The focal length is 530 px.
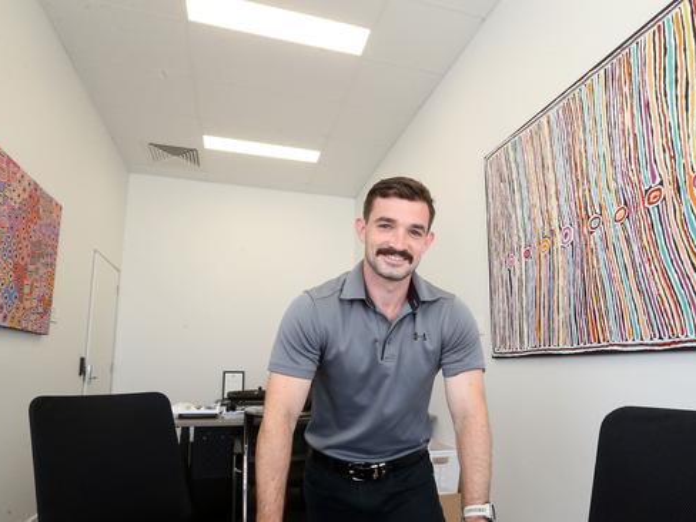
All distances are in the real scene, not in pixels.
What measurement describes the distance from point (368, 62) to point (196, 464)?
2495 mm

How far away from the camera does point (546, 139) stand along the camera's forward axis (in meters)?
2.08

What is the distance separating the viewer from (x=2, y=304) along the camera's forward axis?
241 centimetres

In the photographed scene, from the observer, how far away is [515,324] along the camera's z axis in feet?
7.39

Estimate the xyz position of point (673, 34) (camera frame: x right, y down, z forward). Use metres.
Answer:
(0.92, -0.64, 1.45)

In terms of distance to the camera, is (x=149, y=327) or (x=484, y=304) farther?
(x=149, y=327)

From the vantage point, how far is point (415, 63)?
3129 millimetres

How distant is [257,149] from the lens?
448 cm

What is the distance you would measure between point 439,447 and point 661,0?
7.45ft

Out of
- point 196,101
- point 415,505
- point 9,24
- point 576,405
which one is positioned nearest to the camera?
point 415,505

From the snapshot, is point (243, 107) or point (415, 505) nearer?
point (415, 505)

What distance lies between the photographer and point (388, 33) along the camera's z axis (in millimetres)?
2847

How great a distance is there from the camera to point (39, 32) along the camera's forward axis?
2761 millimetres

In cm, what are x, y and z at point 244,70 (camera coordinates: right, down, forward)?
(-62, -116, 327)

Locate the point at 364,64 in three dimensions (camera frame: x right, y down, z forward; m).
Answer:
(0.10, -1.17, 3.16)

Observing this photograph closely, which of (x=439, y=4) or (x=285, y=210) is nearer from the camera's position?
(x=439, y=4)

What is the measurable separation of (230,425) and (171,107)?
2.23 m

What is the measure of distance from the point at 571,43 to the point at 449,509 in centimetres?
207

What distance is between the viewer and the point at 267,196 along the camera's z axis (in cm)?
539

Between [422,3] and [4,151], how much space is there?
204cm

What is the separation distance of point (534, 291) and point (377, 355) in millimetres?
976

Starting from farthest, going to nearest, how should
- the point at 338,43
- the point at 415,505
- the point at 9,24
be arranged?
the point at 338,43, the point at 9,24, the point at 415,505

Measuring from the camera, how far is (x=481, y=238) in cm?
270
